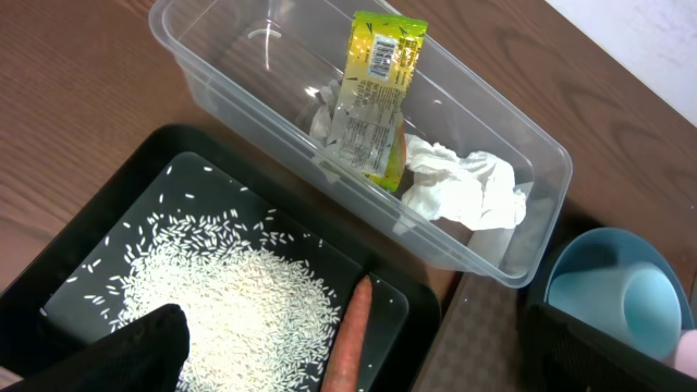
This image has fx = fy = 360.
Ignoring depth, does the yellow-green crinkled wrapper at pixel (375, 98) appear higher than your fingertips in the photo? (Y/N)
Y.
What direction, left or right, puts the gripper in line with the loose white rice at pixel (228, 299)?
My answer: left.
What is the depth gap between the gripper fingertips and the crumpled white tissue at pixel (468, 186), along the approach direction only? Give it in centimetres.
That'd be 20.8 cm.
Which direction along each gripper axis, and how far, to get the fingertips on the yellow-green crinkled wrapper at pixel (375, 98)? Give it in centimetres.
Shift 1.8 cm right, 2.0 cm up and 20.7 cm forward.
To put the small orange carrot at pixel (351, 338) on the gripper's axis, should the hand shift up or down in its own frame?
In the gripper's frame, the vertical direction toward the small orange carrot at pixel (351, 338) is down.
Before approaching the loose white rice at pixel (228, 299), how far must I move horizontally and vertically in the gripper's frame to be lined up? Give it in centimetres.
In gripper coordinates, pointing the fingers straight at the loose white rice at pixel (228, 299) calls for a shift of 9.7 cm left and 12.5 cm down.
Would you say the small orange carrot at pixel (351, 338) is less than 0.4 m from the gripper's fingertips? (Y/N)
Y.
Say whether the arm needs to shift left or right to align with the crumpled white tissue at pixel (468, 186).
Looks like right.
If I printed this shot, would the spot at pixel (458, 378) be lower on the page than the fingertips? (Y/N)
Y.
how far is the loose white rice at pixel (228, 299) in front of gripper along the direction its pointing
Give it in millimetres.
Looks like 144 mm.
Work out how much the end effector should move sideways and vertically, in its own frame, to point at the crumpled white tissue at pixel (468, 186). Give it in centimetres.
The alignment correction needed for the crumpled white tissue at pixel (468, 186) in the end effector's frame is 10.1 cm right and 5.5 cm down.
